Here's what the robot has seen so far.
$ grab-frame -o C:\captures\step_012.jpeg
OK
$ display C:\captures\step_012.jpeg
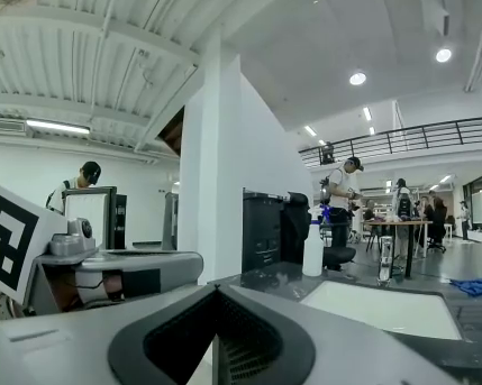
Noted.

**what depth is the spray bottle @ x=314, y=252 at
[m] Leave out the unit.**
0.63

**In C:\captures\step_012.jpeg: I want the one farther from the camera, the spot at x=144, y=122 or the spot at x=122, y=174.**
spot at x=122, y=174

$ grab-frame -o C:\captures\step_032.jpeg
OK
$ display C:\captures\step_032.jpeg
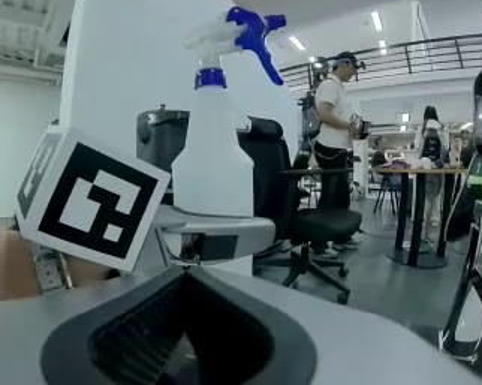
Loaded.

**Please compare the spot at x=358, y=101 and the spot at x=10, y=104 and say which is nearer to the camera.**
spot at x=10, y=104

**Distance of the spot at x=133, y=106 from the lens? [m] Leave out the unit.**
0.67

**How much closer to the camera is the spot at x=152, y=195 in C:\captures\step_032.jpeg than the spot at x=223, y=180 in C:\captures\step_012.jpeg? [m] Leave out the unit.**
0.93

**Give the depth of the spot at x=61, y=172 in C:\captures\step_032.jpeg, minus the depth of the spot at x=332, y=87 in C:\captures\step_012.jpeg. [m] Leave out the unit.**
-4.93

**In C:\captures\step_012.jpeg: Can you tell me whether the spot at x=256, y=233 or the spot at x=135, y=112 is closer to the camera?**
spot at x=256, y=233

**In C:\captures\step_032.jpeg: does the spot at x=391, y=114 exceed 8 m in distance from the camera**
Nope

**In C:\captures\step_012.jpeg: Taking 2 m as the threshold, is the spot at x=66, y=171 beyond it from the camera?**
Yep

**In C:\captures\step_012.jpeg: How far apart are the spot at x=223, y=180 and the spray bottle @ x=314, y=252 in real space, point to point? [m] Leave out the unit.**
0.67

